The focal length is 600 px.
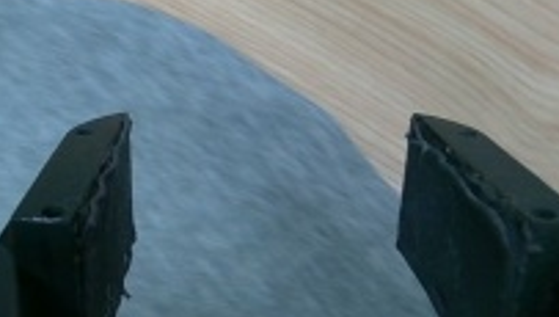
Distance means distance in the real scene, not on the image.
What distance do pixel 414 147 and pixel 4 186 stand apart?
97 mm

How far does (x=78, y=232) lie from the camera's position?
0.070 m

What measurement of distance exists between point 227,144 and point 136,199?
2.6 cm

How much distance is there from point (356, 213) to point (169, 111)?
52 millimetres

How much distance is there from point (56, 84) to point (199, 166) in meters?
0.043

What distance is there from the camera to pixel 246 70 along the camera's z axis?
0.501ft

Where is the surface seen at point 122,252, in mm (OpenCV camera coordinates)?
(-26, 15, 97)

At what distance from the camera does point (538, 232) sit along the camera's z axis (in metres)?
0.071

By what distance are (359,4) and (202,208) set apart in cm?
7.3

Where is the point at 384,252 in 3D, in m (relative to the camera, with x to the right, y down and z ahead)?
(0.024, 0.021, 0.143)

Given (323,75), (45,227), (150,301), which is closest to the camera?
(45,227)

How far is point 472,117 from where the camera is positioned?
0.162m

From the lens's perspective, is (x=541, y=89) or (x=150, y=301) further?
(x=541, y=89)

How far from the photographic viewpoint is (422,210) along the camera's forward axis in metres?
0.099

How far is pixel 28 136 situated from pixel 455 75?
0.370ft

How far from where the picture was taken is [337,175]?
0.147 metres

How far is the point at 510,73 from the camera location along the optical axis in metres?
0.167

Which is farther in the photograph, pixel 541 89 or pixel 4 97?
pixel 541 89

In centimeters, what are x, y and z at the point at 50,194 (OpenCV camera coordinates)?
(-2.9, 0.5, 7.4)

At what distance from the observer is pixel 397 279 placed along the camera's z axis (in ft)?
0.466

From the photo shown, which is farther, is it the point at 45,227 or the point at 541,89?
the point at 541,89

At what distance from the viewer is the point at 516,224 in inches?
2.93

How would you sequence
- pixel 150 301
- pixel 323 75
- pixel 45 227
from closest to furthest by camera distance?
pixel 45 227, pixel 150 301, pixel 323 75
